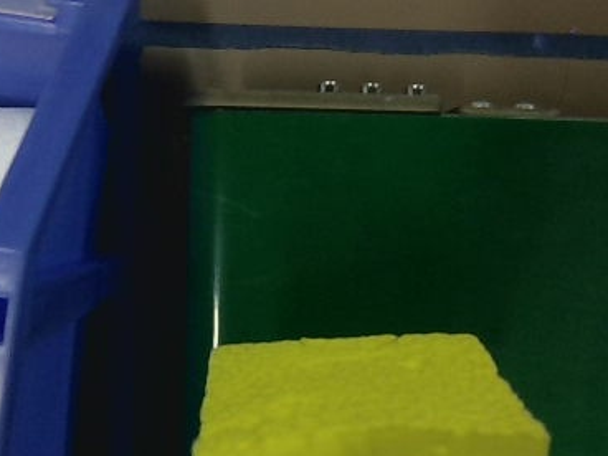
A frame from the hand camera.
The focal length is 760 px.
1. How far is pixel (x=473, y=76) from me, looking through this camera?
The camera is 30.9cm from pixel (x=473, y=76).
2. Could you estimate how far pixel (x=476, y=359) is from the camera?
That's 15.2cm.
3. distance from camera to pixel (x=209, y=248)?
23.9cm.
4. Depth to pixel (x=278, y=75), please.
Somewhere near 30.7cm.
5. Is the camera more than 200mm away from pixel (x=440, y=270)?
yes
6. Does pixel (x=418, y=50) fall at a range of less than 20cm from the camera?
no
